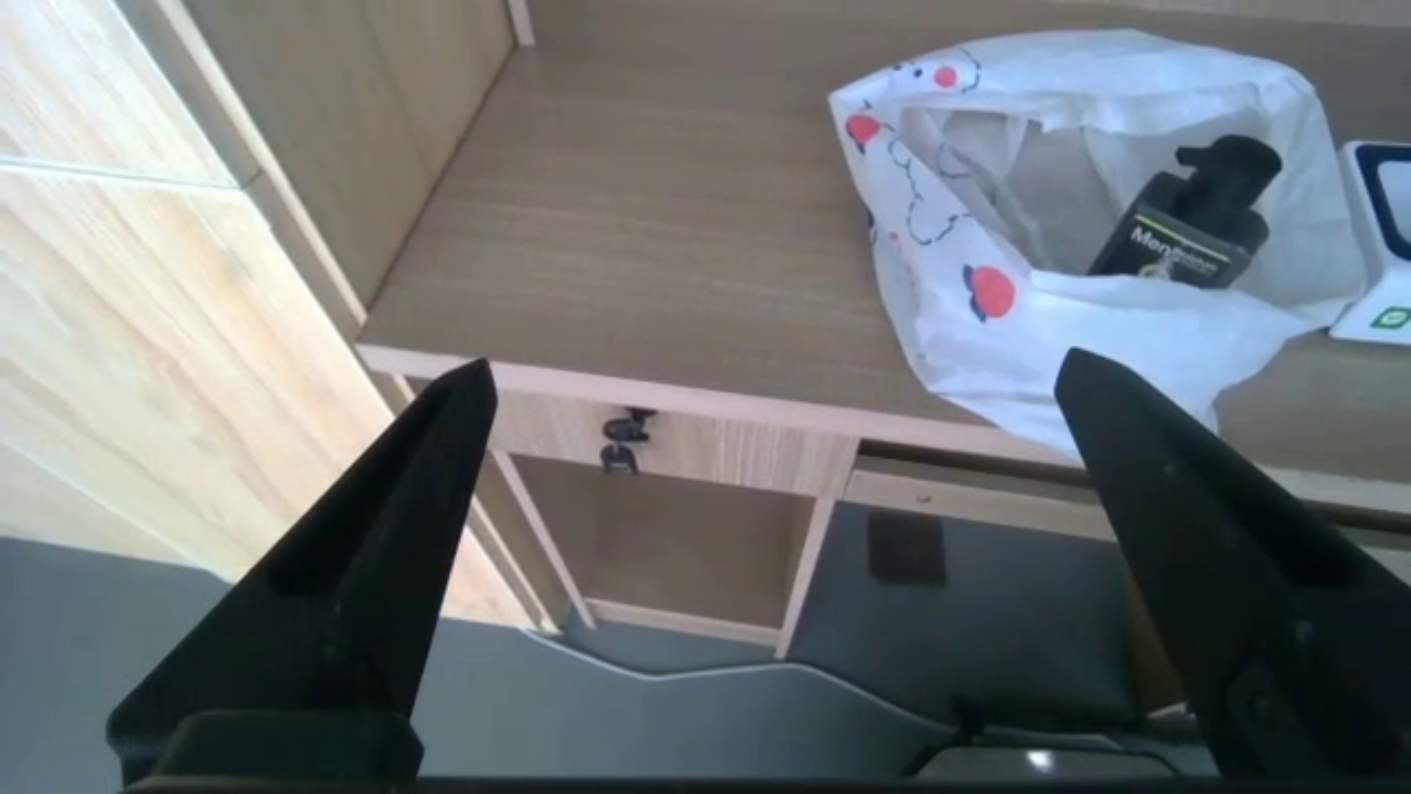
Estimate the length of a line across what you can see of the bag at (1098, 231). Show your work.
Physical span ≈ 28.0 cm
Opposite edges: (880, 286), (1336, 172)
Span in pixels = sqrt((1336 - 880)^2 + (286 - 172)^2) = 470 px
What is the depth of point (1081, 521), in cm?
53.3
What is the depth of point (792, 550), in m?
0.898
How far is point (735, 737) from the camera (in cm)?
98.9
